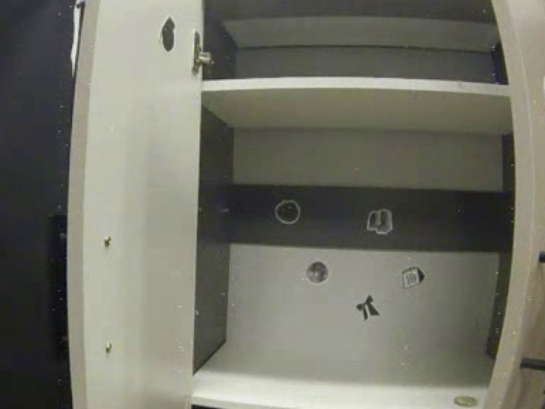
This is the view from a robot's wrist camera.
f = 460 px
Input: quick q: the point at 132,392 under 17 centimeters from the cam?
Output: No.
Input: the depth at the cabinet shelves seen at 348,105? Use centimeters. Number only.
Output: 57.8
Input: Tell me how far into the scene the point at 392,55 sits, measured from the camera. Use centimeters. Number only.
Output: 72.5
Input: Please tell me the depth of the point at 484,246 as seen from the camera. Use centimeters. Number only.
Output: 71.6
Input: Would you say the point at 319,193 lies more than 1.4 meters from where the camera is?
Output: No.
